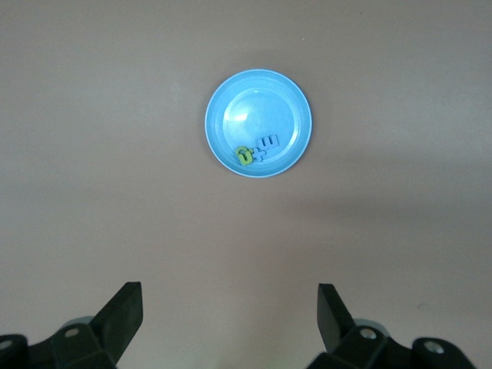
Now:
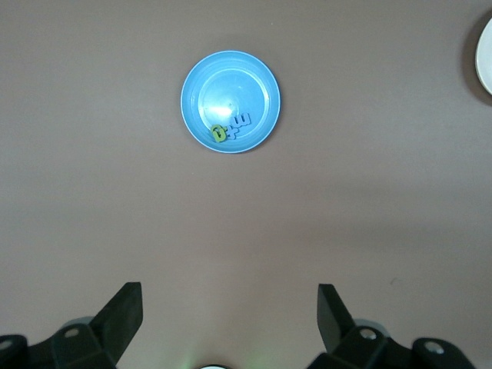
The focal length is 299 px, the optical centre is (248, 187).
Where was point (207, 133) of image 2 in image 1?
[232, 155]
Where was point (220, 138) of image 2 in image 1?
[246, 161]
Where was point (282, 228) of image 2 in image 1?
[308, 253]
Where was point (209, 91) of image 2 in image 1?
[235, 111]
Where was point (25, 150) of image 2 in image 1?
[38, 168]
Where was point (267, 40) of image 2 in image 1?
[299, 57]
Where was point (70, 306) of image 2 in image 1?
hidden
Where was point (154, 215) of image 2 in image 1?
[174, 238]
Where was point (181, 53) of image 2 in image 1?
[205, 69]
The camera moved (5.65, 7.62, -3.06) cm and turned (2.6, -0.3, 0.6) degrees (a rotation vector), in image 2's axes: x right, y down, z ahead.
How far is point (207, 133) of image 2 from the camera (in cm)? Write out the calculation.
Same point in image 1: (232, 155)
Lens distortion: small
Without the rotation = (232, 155) rotated by (-2.6, 0.3, -0.6) degrees = (233, 169)
Parallax in y = 169 - 133 = 36 px
Pixels from centre = 169 - 187 = -18 px
Depth = (focal length · move down - pixels from centre · move ahead) / parallax = (299 · 7.62 - (-18) · (-3.06)) / 36 = (2278.38 - 55.08) / 36 = 2223.3 / 36 = 61.8 cm
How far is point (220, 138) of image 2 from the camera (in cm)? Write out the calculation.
Same point in image 1: (246, 161)
Lens distortion: small
Without the rotation = (246, 161) rotated by (-2.6, 0.3, -0.6) degrees = (247, 175)
Parallax in y = 175 - 138 = 37 px
Pixels from centre = 175 - 187 = -12 px
Depth = (focal length · move down - pixels from centre · move ahead) / parallax = (299 · 7.62 - (-12) · (-3.06)) / 37 = (2278.38 - 36.72) / 37 = 2241.66 / 37 = 60.6 cm
